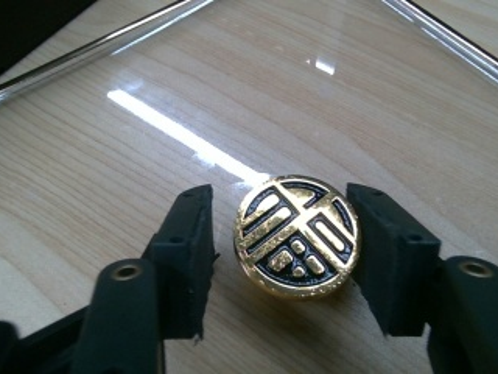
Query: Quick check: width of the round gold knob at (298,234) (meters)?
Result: 0.030 m
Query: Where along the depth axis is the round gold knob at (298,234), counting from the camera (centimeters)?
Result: 8.3 cm
